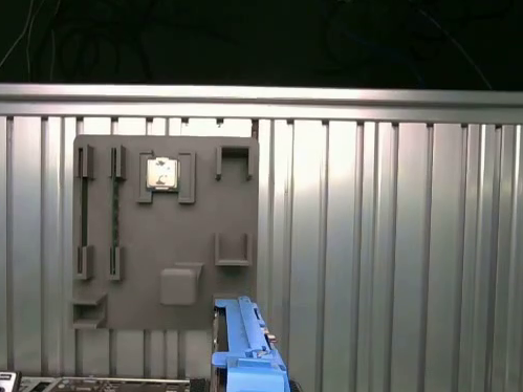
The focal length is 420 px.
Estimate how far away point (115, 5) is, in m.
1.297
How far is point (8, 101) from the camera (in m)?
0.475
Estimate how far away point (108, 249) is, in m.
0.466
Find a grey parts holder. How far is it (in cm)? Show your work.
Pixel: (166, 216)
Endpoints: (164, 328), (166, 136)
Size in pixels = √((166 - 164)² + (328 - 136)²) = 192 px
True size ≈ 21.6 cm
Depth = focal length · true size / size in pixels = 420 · 21.6 / 192 = 47.2 cm
